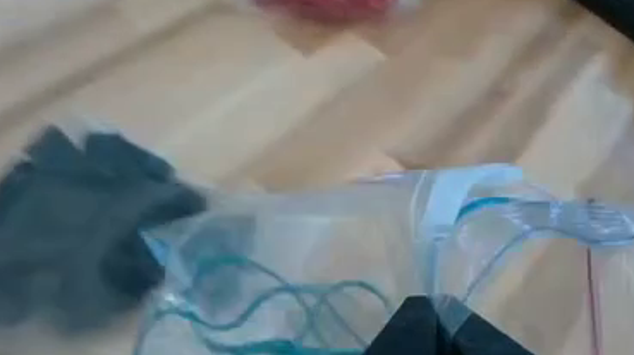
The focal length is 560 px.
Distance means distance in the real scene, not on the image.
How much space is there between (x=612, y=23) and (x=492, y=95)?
0.620ft

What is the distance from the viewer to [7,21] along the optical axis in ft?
1.290

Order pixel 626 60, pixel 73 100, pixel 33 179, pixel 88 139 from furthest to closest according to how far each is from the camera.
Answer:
1. pixel 626 60
2. pixel 73 100
3. pixel 88 139
4. pixel 33 179

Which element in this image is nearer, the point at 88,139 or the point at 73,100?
the point at 88,139

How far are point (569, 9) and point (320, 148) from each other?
32.0 cm

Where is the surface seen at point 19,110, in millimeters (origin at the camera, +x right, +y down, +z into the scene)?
(-179, -40, 355)

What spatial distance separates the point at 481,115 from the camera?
0.428 metres

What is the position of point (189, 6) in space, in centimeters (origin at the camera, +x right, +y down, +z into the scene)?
(-9.3, -12.7, 43.5)

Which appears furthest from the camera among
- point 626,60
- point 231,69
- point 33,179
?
point 626,60

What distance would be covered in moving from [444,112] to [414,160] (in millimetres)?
56

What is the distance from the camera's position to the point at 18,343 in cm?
26.2

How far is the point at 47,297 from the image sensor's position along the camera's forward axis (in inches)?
10.23

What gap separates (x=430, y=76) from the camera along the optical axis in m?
0.442

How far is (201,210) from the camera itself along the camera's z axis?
0.311 meters

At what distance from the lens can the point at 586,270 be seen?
1.192 ft

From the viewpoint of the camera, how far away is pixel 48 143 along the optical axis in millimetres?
295

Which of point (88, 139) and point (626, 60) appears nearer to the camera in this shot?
point (88, 139)

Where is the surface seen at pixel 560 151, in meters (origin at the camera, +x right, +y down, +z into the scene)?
(0.191, -0.020, 0.423)

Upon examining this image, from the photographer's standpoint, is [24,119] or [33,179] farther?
[24,119]

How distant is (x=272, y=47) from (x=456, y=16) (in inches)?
6.81

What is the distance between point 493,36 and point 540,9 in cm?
7.7

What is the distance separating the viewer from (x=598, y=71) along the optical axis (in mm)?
488

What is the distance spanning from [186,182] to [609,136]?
1.101 feet
